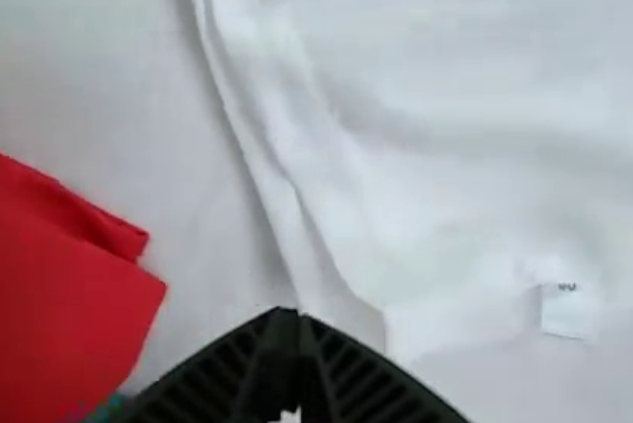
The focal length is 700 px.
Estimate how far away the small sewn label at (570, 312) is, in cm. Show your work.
True size ≈ 1.7 cm
Edge pixels: (570, 281), (570, 337)
Size in pixels = 337 − 281 = 56 px
Depth = focal length × true size / size in pixels = 700 × 1.7 / 56 = 21.2 cm
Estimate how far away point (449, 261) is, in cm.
19.6
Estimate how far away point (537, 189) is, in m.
0.189
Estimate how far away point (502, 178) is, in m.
0.189
